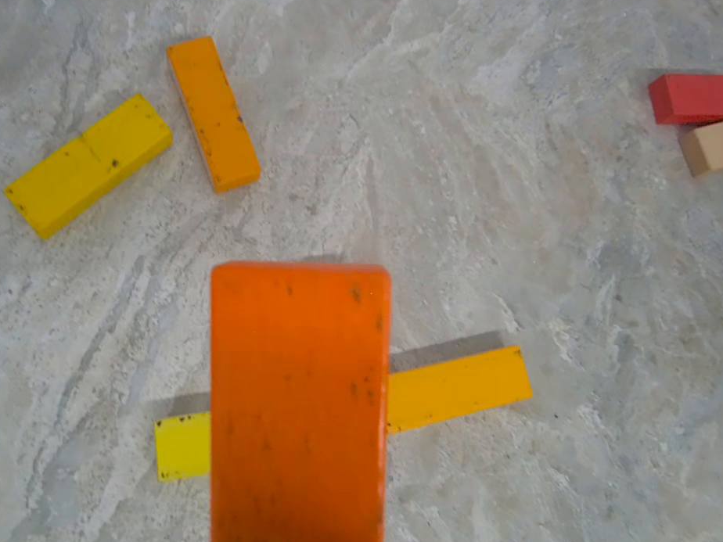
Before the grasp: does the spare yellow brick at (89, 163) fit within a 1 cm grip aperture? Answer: no
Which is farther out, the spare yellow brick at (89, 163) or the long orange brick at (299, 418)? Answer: the spare yellow brick
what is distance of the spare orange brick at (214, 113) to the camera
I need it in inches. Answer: approx. 12.0 in
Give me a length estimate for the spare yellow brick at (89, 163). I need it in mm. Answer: approx. 88 mm
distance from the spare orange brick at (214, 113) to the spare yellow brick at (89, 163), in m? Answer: approx. 0.074 m
